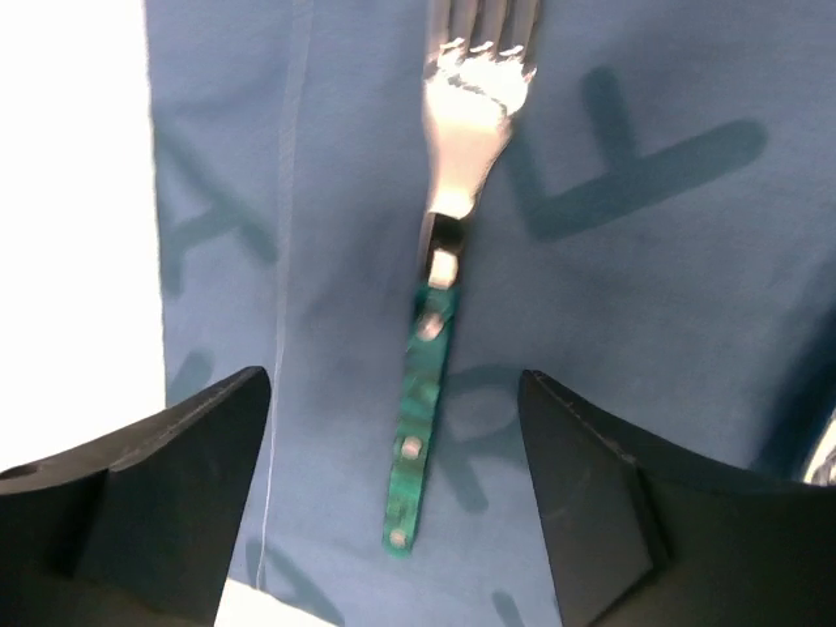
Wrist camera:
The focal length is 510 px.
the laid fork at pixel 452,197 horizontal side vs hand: Right
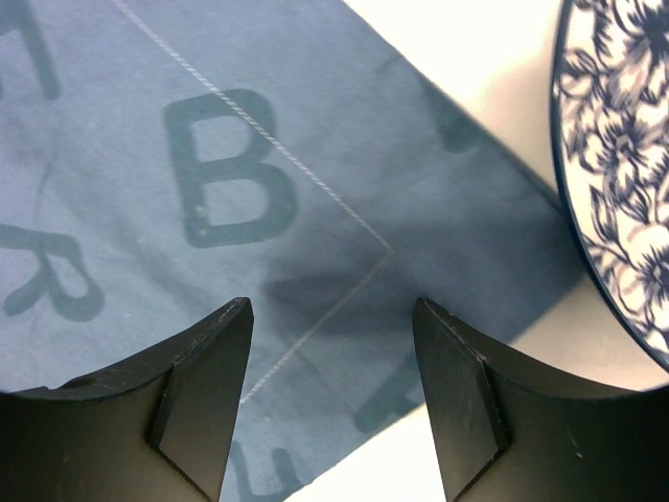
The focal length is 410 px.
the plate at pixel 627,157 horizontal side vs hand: Right
